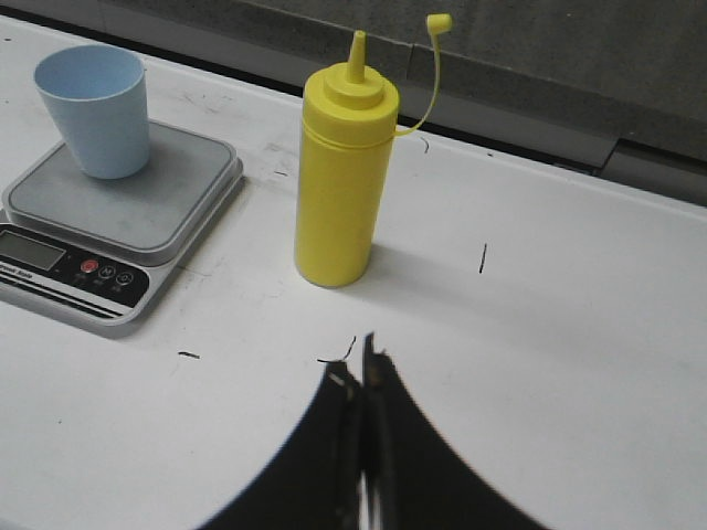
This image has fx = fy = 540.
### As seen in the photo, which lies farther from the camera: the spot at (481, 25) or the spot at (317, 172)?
I think the spot at (481, 25).

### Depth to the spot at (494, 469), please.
Close to 36.4 centimetres.

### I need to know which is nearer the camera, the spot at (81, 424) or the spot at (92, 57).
The spot at (81, 424) is in front.

